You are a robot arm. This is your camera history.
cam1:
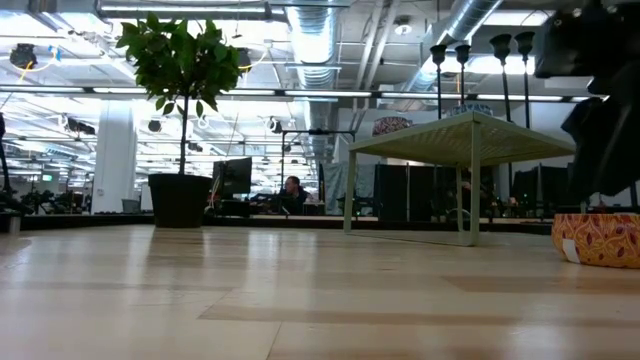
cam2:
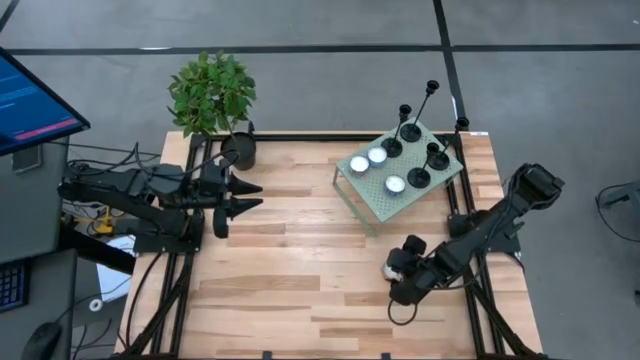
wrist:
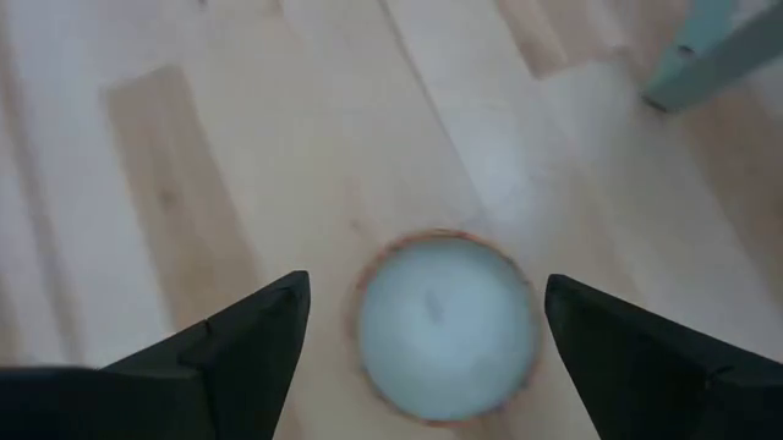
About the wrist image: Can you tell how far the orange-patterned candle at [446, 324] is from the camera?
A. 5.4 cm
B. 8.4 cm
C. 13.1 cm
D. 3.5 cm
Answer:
C
